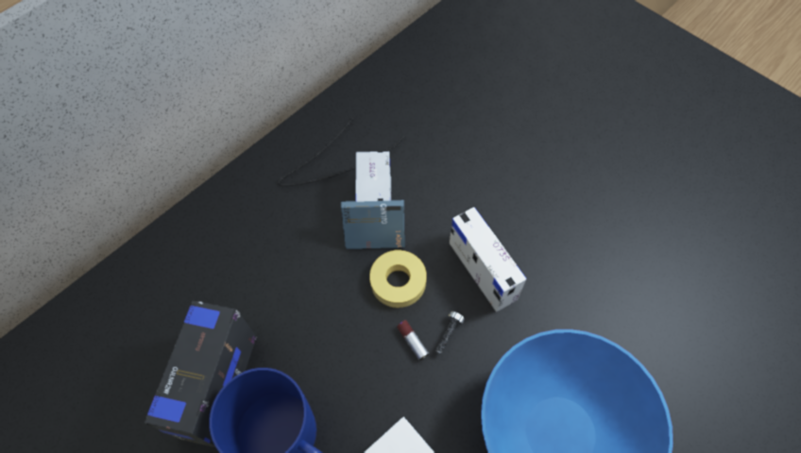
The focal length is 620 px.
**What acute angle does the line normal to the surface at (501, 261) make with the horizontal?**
90°

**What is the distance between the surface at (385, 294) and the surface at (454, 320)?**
0.09 m

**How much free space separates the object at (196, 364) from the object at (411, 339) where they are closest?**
0.17 m

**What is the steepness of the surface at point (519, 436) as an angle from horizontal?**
17°

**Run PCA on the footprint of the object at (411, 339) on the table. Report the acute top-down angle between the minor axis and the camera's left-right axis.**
31°

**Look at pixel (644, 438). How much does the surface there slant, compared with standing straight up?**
30°

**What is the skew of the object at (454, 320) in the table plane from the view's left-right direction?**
62°

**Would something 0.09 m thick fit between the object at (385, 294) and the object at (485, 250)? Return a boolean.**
False

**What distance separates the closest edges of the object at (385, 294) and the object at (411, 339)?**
0.02 m

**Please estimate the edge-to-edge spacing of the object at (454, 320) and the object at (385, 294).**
0.04 m

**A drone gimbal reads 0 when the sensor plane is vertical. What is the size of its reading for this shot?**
62°

